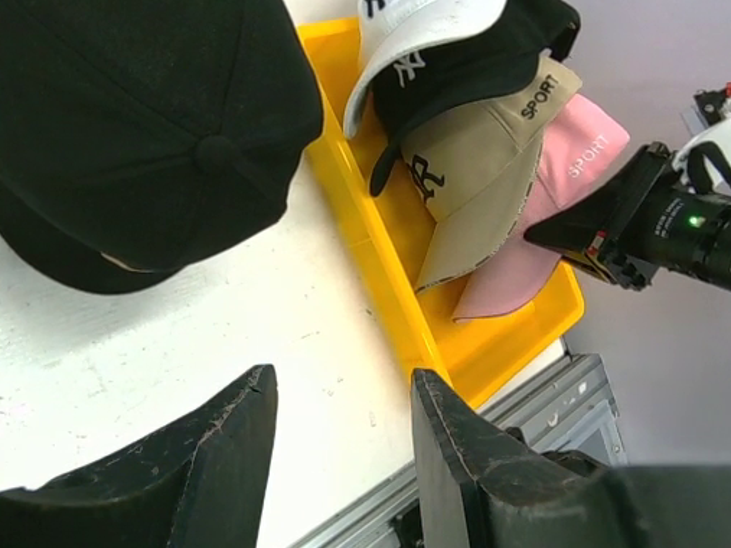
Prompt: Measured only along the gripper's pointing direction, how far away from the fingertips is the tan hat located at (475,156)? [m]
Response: 0.336 m.

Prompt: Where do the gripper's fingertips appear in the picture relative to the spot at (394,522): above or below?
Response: In the picture, the gripper's fingertips are above the spot at (394,522).

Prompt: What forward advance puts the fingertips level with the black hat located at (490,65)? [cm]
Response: About 34.8 cm, forward only.

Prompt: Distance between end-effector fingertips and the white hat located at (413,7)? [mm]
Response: That's about 400 mm.

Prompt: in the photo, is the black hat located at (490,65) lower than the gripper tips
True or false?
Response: False.

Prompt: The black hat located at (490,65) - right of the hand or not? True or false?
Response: True.

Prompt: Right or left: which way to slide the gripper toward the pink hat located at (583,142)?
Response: Hmm, right.

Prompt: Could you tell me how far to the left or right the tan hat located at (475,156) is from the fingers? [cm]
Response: For the tan hat located at (475,156): 10.0 cm to the right.

